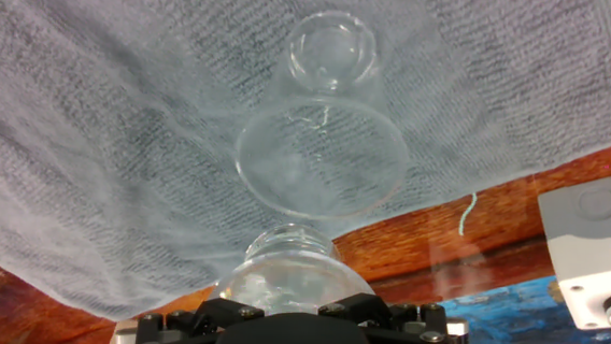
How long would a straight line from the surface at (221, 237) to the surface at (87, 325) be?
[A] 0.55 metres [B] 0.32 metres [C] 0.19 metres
[B] 0.32 metres
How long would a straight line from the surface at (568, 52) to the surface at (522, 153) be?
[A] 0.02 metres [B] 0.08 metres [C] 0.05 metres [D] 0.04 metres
[B] 0.08 metres
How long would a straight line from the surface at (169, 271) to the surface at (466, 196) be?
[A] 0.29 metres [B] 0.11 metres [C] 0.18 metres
[A] 0.29 metres
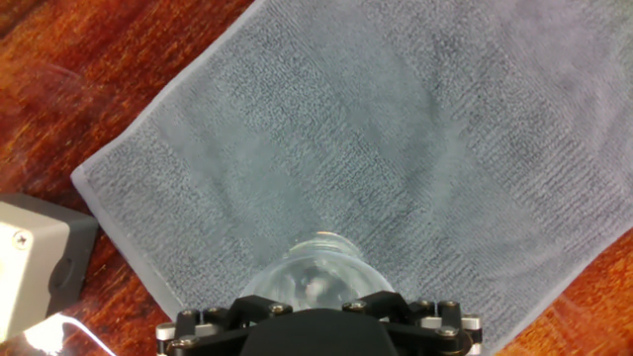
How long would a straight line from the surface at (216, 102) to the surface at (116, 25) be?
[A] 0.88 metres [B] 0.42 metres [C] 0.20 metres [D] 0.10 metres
[D] 0.10 metres
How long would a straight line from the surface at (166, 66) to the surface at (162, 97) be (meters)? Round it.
0.03 metres
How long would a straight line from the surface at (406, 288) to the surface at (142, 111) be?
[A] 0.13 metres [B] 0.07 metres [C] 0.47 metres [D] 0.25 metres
[D] 0.25 metres
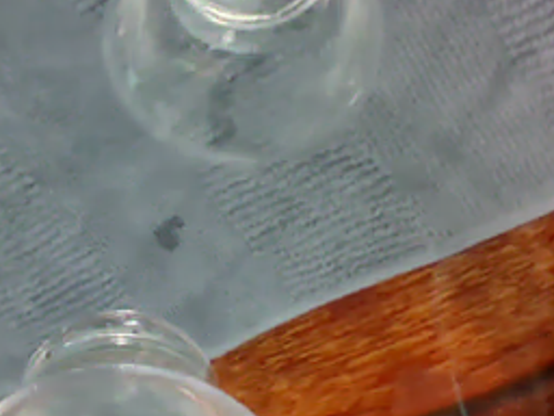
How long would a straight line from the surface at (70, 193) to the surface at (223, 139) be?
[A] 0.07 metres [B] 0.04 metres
[A] 0.07 metres
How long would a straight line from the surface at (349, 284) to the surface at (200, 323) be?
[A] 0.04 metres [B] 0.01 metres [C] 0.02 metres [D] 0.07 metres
[D] 0.07 metres
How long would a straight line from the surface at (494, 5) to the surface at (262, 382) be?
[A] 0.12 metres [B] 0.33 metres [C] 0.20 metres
[C] 0.20 metres
